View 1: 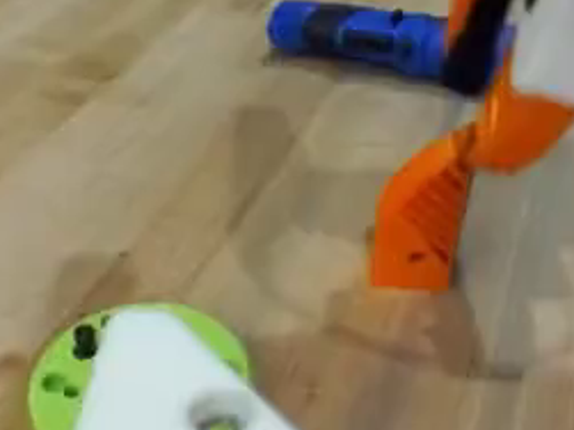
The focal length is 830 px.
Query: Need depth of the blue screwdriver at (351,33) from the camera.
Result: 0.571 meters or so.
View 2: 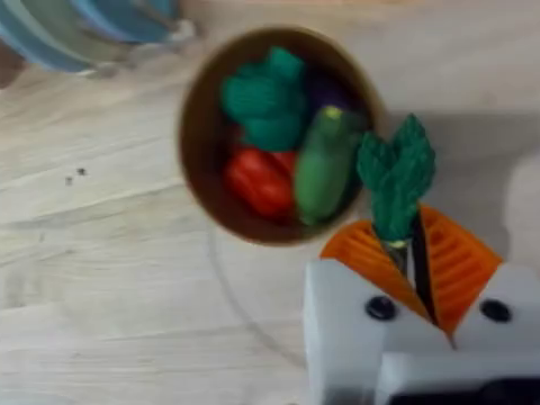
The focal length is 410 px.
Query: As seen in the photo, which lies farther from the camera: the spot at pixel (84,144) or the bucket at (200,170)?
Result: I'd go with the spot at pixel (84,144).
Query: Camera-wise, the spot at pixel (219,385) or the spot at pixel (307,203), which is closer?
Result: The spot at pixel (307,203), it seems.
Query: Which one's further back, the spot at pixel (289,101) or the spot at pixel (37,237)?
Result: The spot at pixel (37,237) is further.
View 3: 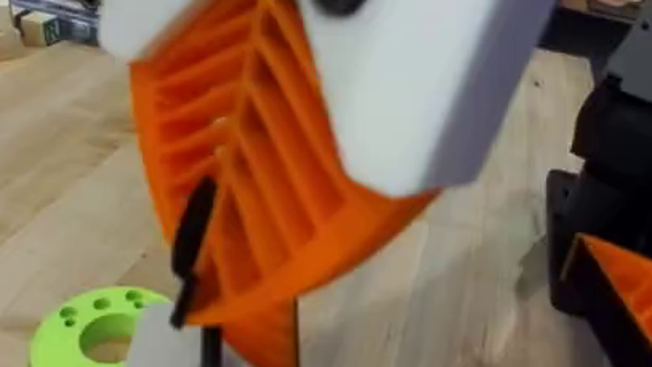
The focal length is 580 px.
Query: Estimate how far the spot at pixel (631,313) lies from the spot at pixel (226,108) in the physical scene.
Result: 0.145 meters
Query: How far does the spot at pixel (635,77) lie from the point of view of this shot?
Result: 0.400 meters, roughly.
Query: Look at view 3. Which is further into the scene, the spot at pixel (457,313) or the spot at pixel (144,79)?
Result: It's the spot at pixel (457,313).
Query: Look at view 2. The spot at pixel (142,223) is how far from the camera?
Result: The camera is 0.410 meters from the spot at pixel (142,223).
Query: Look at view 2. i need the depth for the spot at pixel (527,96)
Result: Roughly 0.297 meters from the viewpoint.
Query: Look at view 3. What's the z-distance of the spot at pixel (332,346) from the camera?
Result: The camera is 0.362 meters from the spot at pixel (332,346).
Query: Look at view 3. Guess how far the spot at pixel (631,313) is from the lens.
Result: Somewhere near 0.191 meters.
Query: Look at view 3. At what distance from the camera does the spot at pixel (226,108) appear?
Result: It's about 0.141 meters away.
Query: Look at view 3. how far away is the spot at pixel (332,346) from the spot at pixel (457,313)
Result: About 0.097 meters.
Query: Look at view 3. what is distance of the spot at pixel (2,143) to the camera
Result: Around 0.501 meters.
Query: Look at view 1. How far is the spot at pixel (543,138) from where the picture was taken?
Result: 0.284 meters from the camera.
